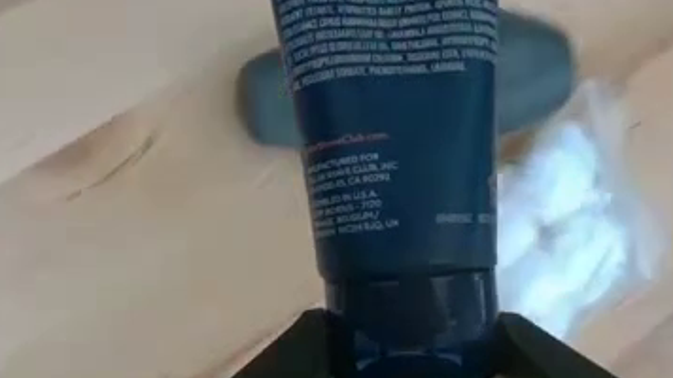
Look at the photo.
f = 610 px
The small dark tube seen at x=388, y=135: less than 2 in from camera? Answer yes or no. No
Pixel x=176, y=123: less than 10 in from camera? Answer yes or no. Yes
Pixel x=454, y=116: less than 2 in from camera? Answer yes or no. No
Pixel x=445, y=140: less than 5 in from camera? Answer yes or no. Yes
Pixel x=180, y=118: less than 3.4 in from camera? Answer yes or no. No
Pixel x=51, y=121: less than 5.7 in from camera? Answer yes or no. No
